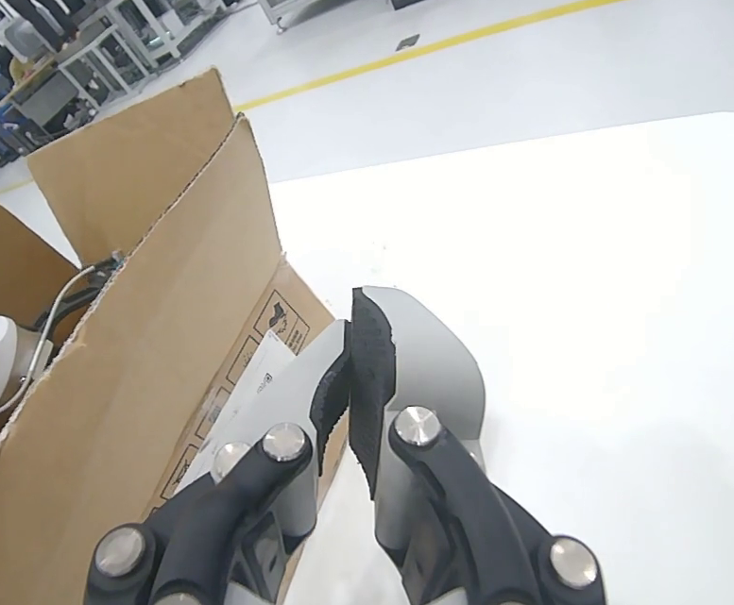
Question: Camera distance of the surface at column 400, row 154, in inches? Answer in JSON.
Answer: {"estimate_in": 70.9}

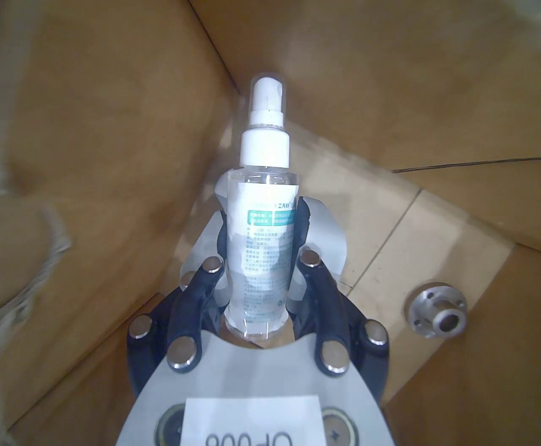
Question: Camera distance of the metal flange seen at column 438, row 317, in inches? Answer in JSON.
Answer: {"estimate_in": 6.4}

